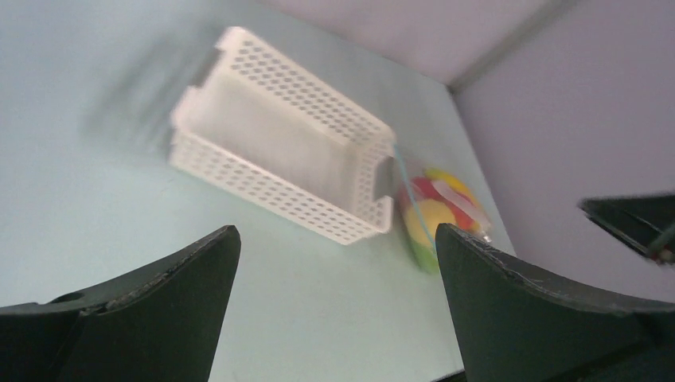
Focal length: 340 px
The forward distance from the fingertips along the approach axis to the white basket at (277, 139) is 0.319 metres.
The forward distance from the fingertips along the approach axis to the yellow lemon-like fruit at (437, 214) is 0.232 metres.
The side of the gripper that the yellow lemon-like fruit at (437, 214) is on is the right.
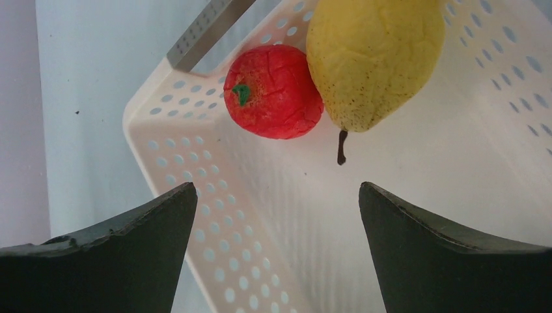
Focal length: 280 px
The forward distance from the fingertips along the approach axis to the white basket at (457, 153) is 0.032 metres.
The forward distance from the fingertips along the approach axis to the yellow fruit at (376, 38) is 0.042 metres.
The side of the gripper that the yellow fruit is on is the right.
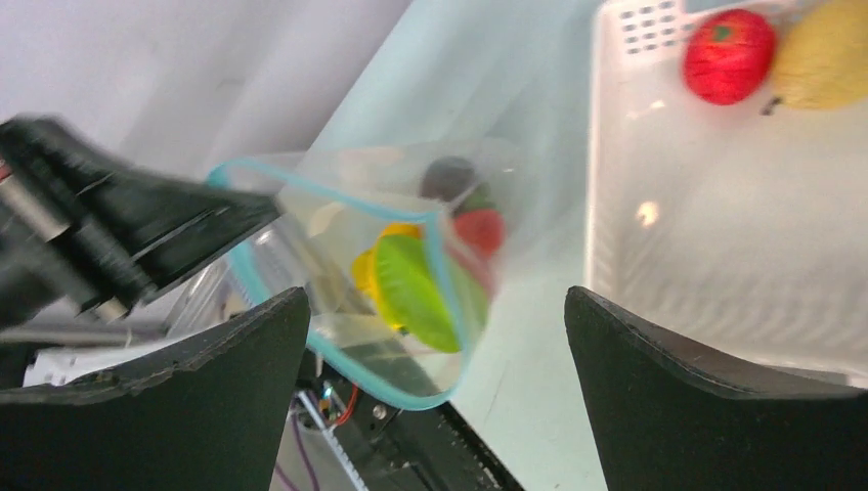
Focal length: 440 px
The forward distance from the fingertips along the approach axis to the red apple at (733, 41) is 0.242 metres.
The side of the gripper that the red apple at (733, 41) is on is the right.
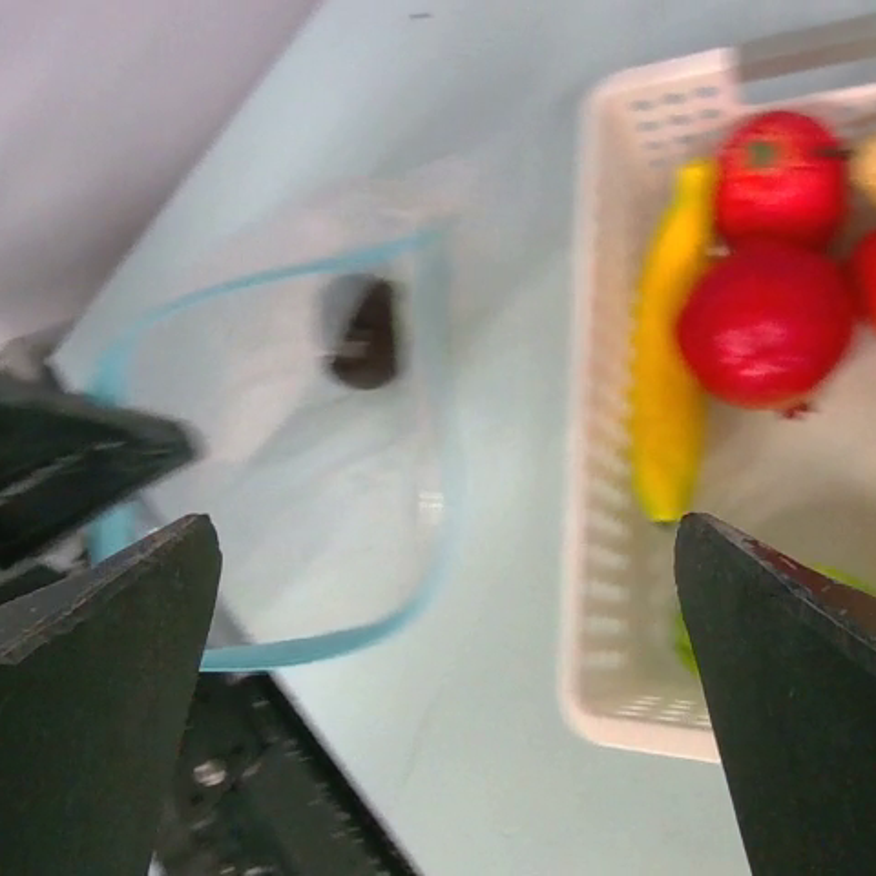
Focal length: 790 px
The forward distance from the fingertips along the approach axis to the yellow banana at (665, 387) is 0.167 metres.
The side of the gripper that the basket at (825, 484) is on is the right.
